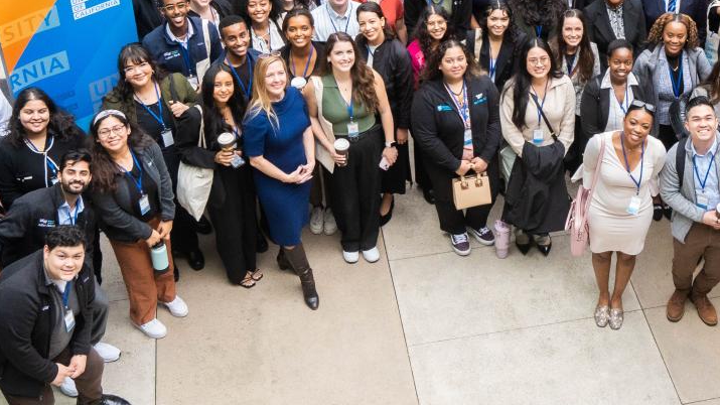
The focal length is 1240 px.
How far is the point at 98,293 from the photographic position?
21.9 feet

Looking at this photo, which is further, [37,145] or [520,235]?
[520,235]

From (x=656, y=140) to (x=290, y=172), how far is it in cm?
215

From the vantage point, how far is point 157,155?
6.94 metres

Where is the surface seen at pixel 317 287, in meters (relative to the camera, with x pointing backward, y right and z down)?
(-7.96, -0.26, 0.54)

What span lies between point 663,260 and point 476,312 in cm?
133

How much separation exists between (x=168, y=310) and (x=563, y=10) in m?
3.15

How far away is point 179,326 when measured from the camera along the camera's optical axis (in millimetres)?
7700

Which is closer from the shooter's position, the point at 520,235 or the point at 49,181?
the point at 49,181

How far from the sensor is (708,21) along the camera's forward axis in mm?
8651

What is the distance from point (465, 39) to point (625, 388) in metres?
2.30

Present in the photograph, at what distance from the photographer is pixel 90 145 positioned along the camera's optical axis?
6758mm

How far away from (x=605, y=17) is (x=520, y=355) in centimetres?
233

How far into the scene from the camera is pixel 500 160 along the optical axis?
7.79 m

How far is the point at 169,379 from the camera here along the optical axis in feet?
24.1

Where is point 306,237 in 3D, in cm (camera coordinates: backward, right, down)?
(-837, -35, 23)

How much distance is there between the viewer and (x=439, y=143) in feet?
24.7

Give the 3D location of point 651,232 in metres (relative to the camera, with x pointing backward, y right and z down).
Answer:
(-8.21, 1.95, 0.20)

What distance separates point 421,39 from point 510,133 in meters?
0.84

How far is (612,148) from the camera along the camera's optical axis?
6821 millimetres
